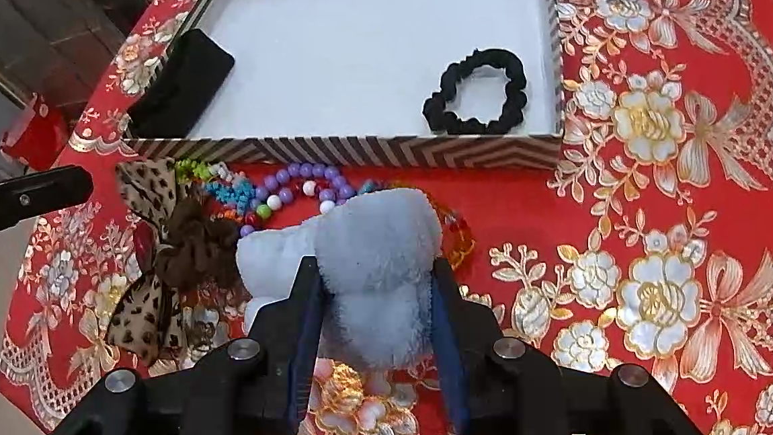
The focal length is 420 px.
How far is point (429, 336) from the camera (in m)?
0.107
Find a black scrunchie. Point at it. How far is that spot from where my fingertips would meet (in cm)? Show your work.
Where the fingertips would meet: pixel (370, 278), depth ≈ 12.9 cm
Black scrunchie: pixel (442, 122), depth ≈ 24.5 cm
Forward = object depth − fingertip depth = 24.5 − 12.9 = 11.6 cm
Right of the fingertips ≈ 4.4 cm
Down from the fingertips ≈ -6.1 cm
Total distance = √(forward² + right² + down²) = √(11.6² + 4.4² + (-6.1)²) = 13.8 cm
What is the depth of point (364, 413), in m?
0.185
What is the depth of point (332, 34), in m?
0.333
